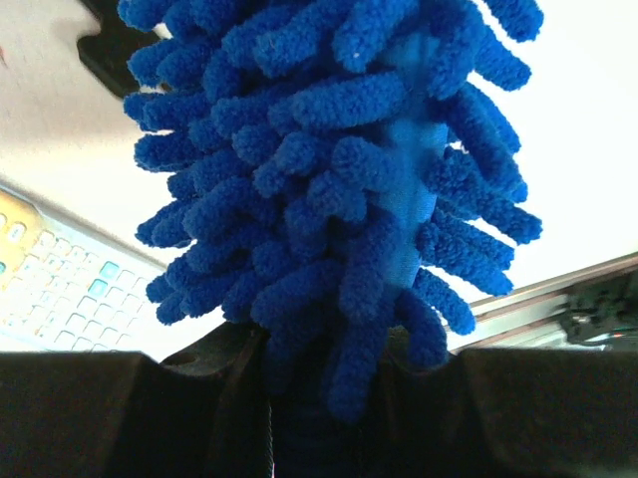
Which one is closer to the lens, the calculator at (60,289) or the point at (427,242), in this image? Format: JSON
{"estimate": "point at (427,242)"}
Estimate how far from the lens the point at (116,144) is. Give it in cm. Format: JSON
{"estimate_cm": 23.8}
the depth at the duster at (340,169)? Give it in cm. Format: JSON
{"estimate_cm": 7.3}
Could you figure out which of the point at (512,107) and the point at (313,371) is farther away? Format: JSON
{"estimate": "point at (512,107)"}
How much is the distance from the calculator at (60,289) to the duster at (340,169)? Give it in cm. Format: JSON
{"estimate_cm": 23.2}
